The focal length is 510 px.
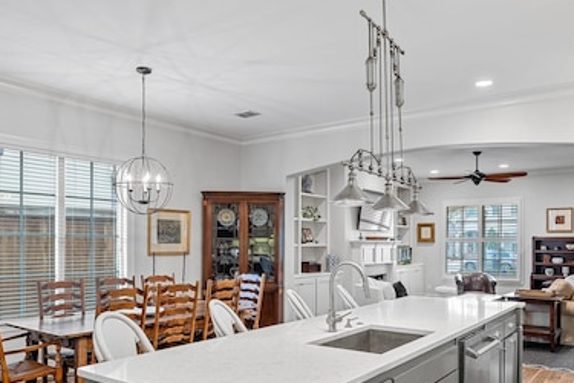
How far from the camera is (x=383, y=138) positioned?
21.0ft

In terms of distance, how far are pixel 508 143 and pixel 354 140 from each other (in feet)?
5.81

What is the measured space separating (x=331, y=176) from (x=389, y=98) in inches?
116

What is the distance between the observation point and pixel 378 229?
8.99 metres

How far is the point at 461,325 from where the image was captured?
2883mm

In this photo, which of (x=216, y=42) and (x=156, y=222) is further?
(x=156, y=222)

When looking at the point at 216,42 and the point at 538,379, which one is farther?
the point at 538,379

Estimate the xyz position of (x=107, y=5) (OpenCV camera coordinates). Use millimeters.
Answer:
(-1106, -1138, 3266)

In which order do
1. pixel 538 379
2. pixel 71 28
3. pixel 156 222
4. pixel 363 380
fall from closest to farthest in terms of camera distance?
pixel 363 380, pixel 71 28, pixel 538 379, pixel 156 222

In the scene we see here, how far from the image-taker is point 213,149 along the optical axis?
6.90 m

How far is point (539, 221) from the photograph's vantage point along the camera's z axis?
33.1 feet

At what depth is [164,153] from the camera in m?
6.21

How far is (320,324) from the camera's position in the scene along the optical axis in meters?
3.01

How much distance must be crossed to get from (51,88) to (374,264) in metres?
5.77

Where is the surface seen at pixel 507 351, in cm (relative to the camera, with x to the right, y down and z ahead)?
(156, 114, 351)

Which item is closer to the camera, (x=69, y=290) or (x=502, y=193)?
(x=69, y=290)

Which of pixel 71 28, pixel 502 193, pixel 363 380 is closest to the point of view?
pixel 363 380

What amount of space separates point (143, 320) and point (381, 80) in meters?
2.85

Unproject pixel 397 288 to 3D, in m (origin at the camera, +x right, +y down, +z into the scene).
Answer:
(1.74, 1.54, 7.92)

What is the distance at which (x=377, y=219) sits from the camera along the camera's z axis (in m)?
8.98

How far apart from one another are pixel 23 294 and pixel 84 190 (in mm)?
1231

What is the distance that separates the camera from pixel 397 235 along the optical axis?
34.1 ft

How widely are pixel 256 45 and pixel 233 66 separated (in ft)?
1.67
